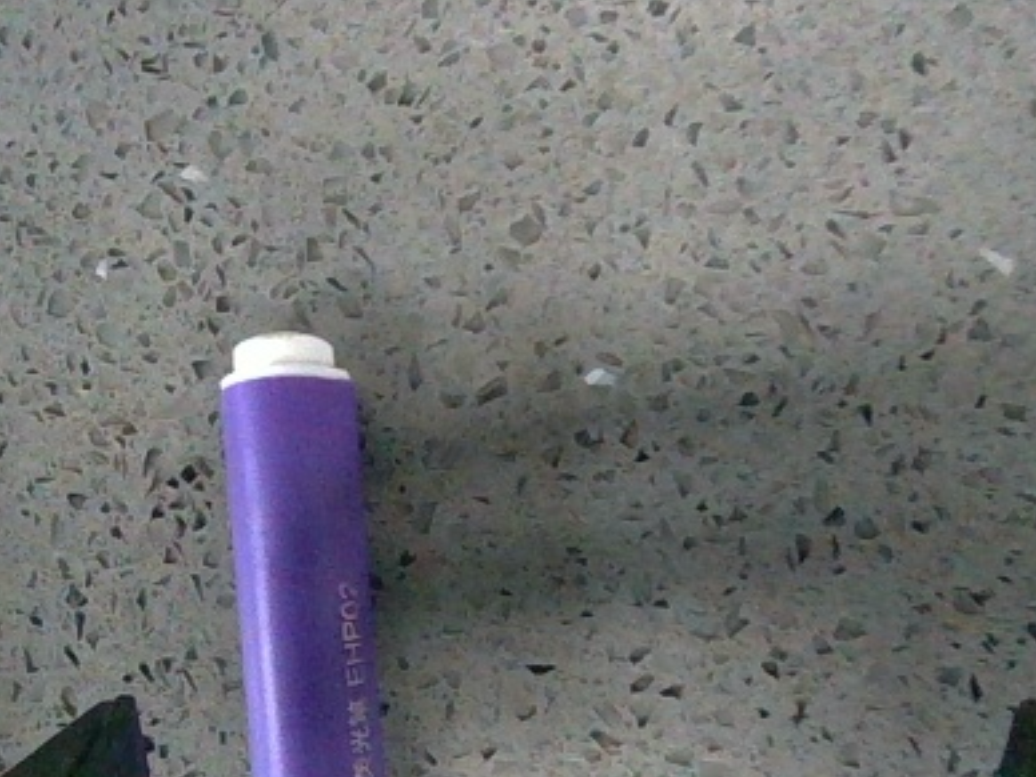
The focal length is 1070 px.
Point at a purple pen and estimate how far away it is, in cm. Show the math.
Pixel: (292, 436)
Opposite edges: (251, 746), (379, 736)
Size in the image = √((379 - 251)² + (746 - 736)²) = 128 px
True size ≈ 1.4 cm
Depth = focal length · true size / size in the image = 1070 · 1.4 / 128 = 11.7 cm
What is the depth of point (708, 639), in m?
0.123
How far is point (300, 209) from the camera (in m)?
0.130
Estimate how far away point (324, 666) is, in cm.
11.8
